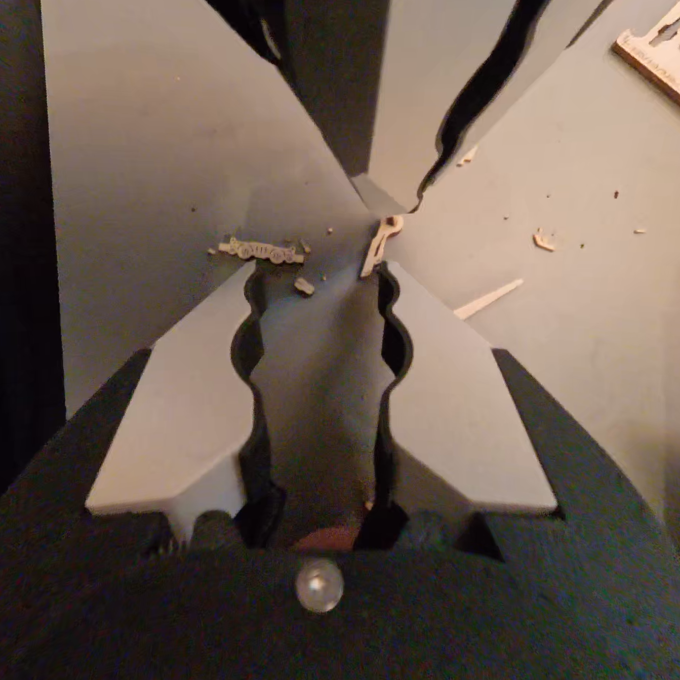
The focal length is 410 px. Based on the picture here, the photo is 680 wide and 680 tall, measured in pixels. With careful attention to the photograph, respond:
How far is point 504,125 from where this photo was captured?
0.540ft

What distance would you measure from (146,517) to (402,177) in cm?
8.7

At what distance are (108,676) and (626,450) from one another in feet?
0.528

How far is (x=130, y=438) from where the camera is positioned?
2.83 inches

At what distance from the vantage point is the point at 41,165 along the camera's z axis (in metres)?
0.158

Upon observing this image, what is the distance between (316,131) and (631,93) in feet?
0.441

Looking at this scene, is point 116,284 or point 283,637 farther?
point 116,284

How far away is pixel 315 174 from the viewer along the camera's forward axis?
15.9 cm

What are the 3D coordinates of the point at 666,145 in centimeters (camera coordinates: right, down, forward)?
(13.3, -8.1, 16.6)

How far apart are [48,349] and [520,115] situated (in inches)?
8.24

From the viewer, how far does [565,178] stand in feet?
0.533

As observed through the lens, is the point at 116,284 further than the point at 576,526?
Yes

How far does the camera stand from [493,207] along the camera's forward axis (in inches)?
6.29

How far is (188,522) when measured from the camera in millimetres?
66

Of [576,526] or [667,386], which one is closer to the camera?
[576,526]

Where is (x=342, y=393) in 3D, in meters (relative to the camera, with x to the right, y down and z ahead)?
(0.000, 0.018, 0.148)

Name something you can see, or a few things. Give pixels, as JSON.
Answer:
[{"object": "small toothed wooden strip", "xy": [261, 250]}]

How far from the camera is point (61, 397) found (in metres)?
0.147
